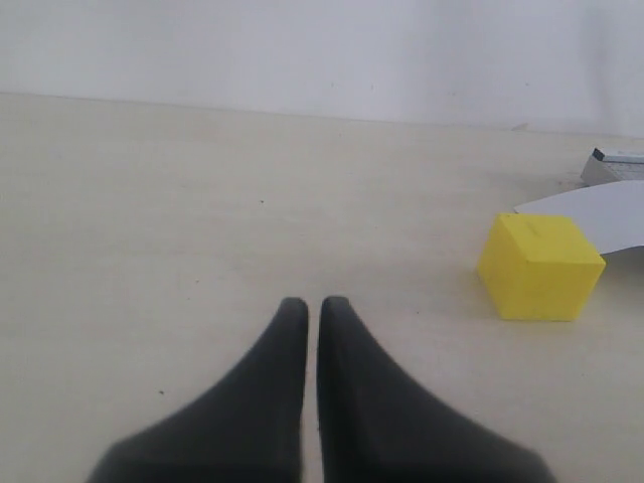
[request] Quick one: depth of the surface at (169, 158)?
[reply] 55.7 cm
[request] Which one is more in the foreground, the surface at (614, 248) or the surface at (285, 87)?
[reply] The surface at (614, 248)
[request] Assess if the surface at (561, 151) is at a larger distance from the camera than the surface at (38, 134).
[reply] Yes
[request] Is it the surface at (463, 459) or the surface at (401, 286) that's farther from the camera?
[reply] The surface at (401, 286)
